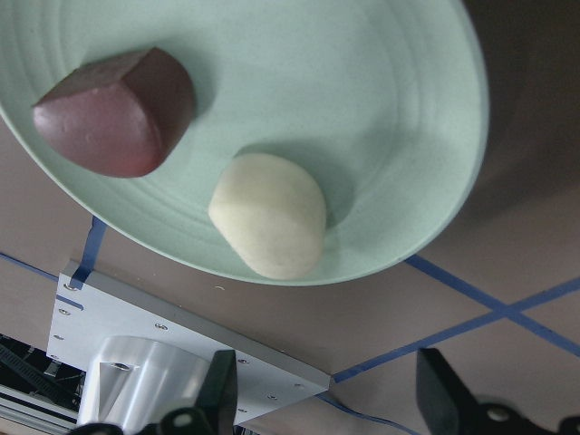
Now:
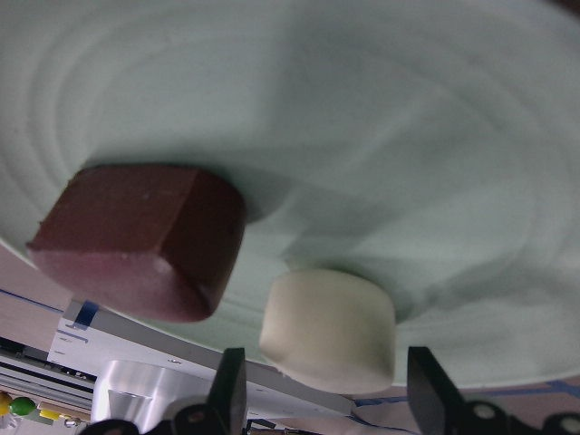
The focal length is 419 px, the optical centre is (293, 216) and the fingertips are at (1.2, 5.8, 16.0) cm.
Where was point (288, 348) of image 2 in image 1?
[235, 208]
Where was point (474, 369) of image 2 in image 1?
[393, 248]
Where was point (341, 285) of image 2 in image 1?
[273, 162]
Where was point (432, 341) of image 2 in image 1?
[362, 233]
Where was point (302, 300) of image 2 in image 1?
[242, 174]
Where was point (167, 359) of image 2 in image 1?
[154, 323]
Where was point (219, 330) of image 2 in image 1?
[190, 246]
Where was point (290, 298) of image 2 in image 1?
[234, 175]
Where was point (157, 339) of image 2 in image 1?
[144, 299]
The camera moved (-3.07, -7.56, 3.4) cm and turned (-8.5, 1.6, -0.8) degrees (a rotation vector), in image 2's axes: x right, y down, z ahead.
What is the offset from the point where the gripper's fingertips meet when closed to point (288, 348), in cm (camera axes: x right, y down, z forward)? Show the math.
Same point in image 1: (235, 208)
Lens distortion: small
With the camera's turn undone = (235, 208) rotated by (8.5, -1.6, 0.8) degrees = (223, 144)
Disparity in y = 144 - 348 = -204 px
Pixels from centre = 144 - 216 = -72 px
Depth = (focal length · move down - pixels from centre · move ahead) / disparity = (419 · (-7.56) - (-72) · 3.4) / (-204) = (-3167.64 - (-244.8)) / (-204) = -2922.84 / (-204) = 14.3 cm
Right of the camera = (x - centre x) · depth / focal length = (288 - 293) · 14.3 / 419 = -0.2 cm
Down from the camera = (y - centre y) · depth / focal length = (348 - 216) · 14.3 / 419 = 4.5 cm
Offset = (right, down, depth) - fingertips = (-0.2, 4.5, 14.3) - (1.2, 5.8, 16.0) = (-1.4, -1.3, -1.7) cm
Between the fingers? maybe
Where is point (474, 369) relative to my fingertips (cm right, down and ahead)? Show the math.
Same point in image 1: (393, 248)
Lens distortion: small
With the camera's turn undone = (393, 248) rotated by (8.5, -1.6, 0.8) degrees = (381, 187)
Disparity in y = 187 - 369 = -182 px
Pixels from centre = 187 - 216 = -29 px
Depth = (focal length · move down - pixels from centre · move ahead) / disparity = (419 · (-7.56) - (-29) · 3.4) / (-182) = (-3167.64 - (-98.6)) / (-182) = -3069.04 / (-182) = 16.9 cm
Right of the camera = (x - centre x) · depth / focal length = (474 - 293) · 16.9 / 419 = 7.3 cm
Down from the camera = (y - centre y) · depth / focal length = (369 - 216) · 16.9 / 419 = 6.2 cm
Offset = (right, down, depth) - fingertips = (7.3, 6.2, 16.9) - (1.2, 5.8, 16.0) = (6.1, 0.4, 0.9) cm
Between the fingers? no
